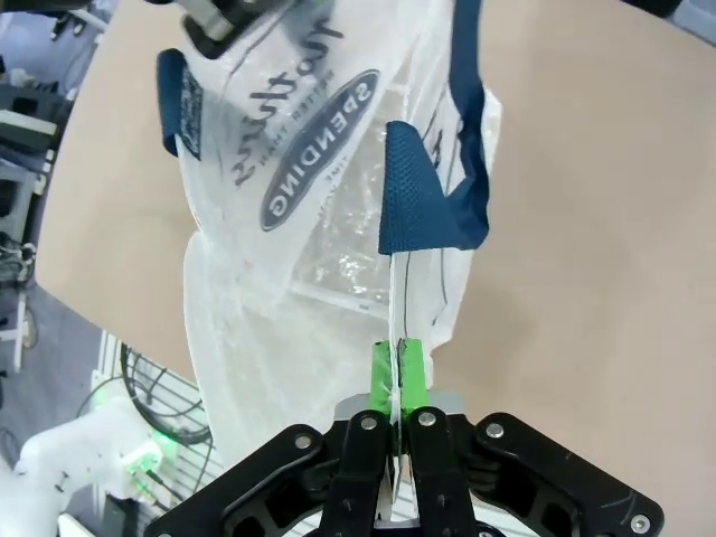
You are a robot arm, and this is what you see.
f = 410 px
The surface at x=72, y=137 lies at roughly 522 mm from the camera.
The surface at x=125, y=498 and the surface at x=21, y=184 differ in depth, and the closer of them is the surface at x=125, y=498.
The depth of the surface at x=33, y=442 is 455 mm.
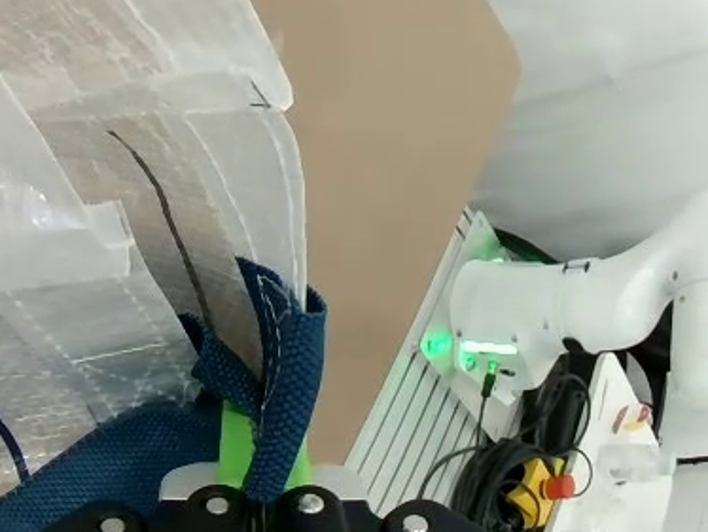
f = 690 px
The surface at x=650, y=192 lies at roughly 1145 mm from the camera.
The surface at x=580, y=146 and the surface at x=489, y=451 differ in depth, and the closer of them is the surface at x=489, y=451.
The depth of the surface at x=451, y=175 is 674 mm.
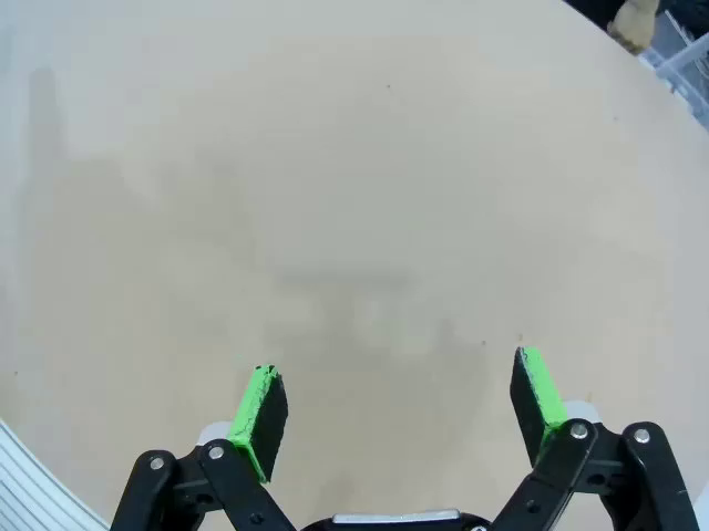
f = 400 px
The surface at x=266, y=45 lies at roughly 252 mm from the camera.
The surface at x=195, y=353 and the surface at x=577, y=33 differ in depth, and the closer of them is the surface at x=195, y=353.
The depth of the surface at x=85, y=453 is 227 mm.
